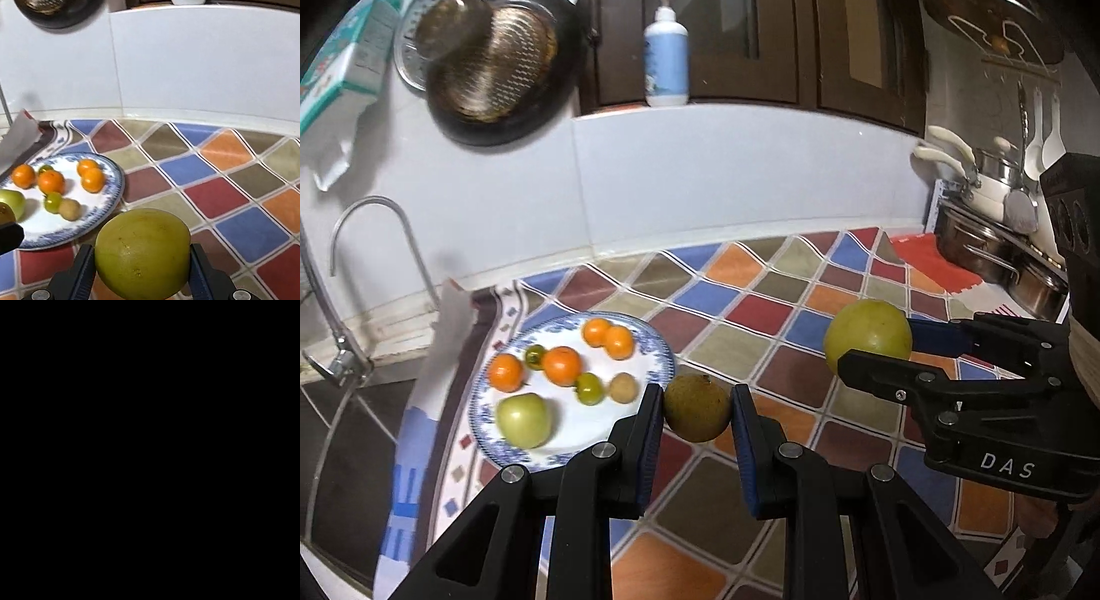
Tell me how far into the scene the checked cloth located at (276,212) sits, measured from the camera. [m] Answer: 0.277 m.
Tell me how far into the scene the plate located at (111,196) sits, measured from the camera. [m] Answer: 0.313 m.
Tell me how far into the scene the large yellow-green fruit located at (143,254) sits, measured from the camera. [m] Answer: 0.095 m.
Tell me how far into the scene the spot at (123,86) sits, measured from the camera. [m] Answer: 0.450 m.
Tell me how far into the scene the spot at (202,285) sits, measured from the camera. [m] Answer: 0.082 m.
